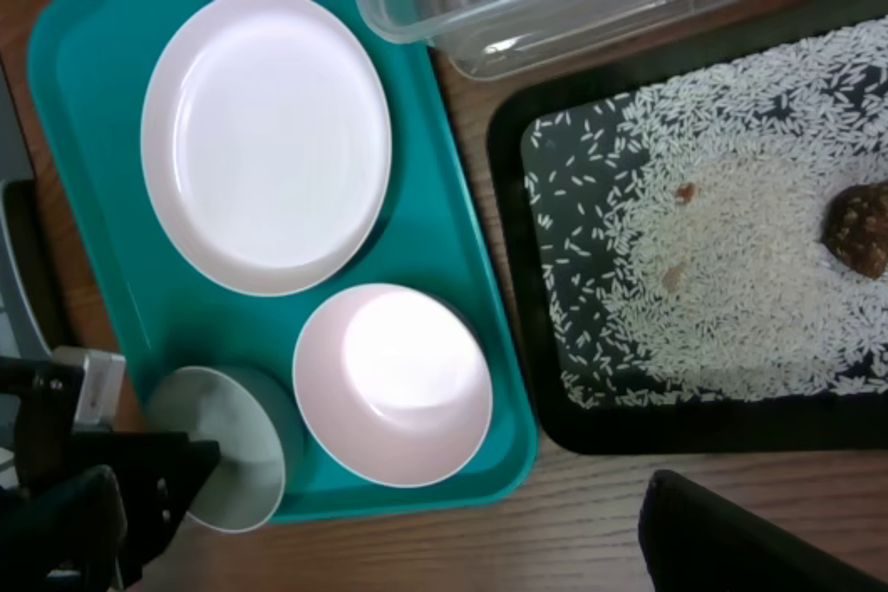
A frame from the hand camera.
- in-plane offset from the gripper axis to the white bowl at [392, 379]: 0.008 m to the right, then 0.121 m down.
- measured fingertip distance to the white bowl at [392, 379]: 0.255 m.
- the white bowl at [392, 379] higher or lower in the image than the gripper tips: Higher.
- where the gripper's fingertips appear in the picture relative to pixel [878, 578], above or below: Above.
